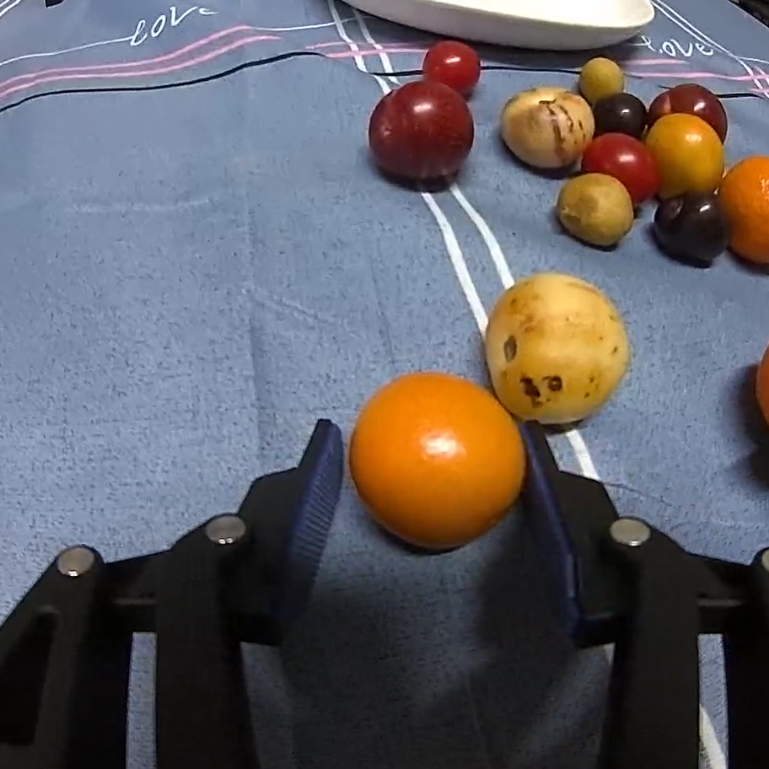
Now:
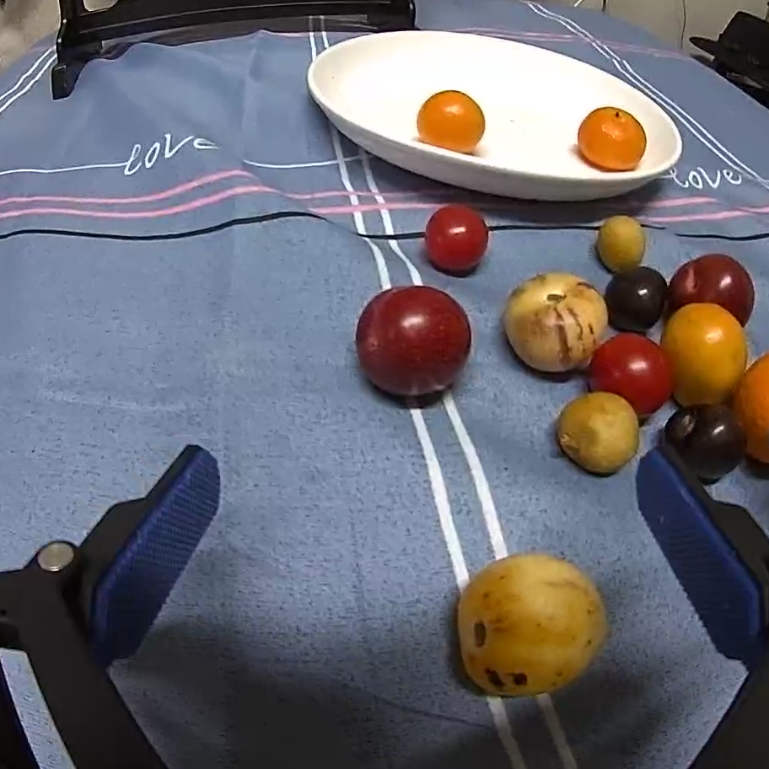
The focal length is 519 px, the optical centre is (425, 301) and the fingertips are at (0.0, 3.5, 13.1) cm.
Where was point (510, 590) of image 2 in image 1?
[535, 292]
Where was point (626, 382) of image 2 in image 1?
[617, 171]
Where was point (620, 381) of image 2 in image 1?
[610, 170]
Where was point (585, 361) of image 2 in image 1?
[577, 158]
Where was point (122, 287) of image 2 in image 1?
[139, 124]
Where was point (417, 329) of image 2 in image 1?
[427, 113]
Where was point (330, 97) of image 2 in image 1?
out of view
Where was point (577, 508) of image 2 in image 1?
[583, 268]
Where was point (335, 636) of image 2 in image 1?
[364, 380]
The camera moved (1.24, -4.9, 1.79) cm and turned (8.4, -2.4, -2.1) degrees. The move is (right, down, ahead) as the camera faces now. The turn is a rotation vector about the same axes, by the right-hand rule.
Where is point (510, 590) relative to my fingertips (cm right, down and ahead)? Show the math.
Same point in image 1: (535, 292)
Lens distortion: too large to triangulate
Depth by eye ≈ 10.4 cm
Right of the camera ≈ 1.9 cm
Down from the camera ≈ 6.6 cm
From the fingertips = (right, down, depth) - fingertips = (1.9, 6.6, 10.4) - (0.0, 3.5, 13.1) = (1.9, 3.1, -2.7) cm
Between the fingers? no
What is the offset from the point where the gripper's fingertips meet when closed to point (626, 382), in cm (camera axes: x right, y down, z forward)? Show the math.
Same point in image 1: (617, 171)
Lens distortion: too large to triangulate
Depth by eye ≈ 16.9 cm
Right of the camera ≈ 7.0 cm
Down from the camera ≈ 2.8 cm
From the fingertips = (right, down, depth) - fingertips = (7.0, 2.8, 16.9) - (0.0, 3.5, 13.1) = (7.0, -0.7, 3.8) cm
Between the fingers? no
